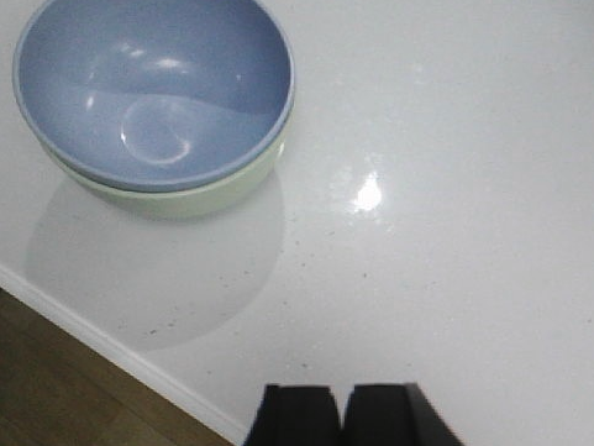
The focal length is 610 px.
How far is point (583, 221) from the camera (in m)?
0.36
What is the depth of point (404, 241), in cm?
35.0
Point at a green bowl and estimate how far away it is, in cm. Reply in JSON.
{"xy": [180, 198], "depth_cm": 29.8}
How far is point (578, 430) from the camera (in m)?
0.30
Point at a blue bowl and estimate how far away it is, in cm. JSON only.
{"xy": [152, 84], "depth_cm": 37.0}
